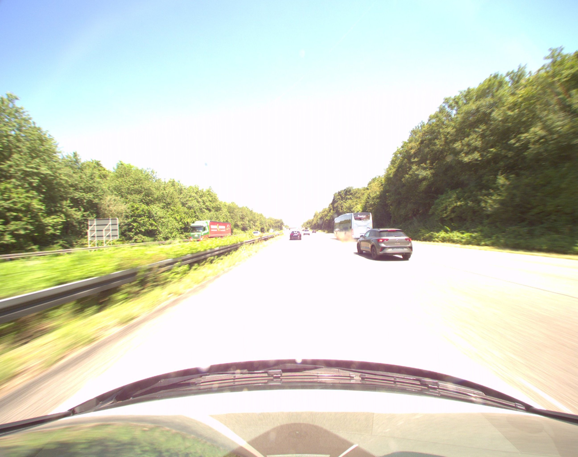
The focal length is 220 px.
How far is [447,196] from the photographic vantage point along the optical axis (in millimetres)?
24073

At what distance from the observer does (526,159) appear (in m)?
16.8

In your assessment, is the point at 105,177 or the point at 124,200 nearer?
the point at 124,200

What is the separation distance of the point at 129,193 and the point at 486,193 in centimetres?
5348

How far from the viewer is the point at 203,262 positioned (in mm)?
8960

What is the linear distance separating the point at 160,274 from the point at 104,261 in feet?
5.01

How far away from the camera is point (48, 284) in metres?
3.23

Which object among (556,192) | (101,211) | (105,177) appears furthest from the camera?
(105,177)

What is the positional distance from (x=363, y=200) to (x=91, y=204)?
60471 millimetres

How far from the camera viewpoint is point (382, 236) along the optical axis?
33.1 feet

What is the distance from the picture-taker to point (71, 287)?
3.41m

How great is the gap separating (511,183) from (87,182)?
49.0 m

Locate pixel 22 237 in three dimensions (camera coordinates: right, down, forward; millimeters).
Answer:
(-26709, 1031, 21364)

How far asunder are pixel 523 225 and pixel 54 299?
2454 centimetres

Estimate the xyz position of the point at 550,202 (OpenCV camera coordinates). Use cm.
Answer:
(1705, -162, 1431)

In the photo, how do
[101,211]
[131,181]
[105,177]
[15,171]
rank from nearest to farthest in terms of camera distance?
[15,171], [101,211], [131,181], [105,177]

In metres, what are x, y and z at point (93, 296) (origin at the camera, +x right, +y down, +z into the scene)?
(-3.75, 1.29, 4.06)

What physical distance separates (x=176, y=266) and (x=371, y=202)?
43824mm

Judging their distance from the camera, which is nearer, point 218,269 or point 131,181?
point 218,269

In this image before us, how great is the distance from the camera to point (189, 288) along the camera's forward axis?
19.2ft

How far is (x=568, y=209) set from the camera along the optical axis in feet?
44.5

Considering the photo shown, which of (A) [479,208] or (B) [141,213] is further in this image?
(B) [141,213]

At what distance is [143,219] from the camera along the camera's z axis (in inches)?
1488
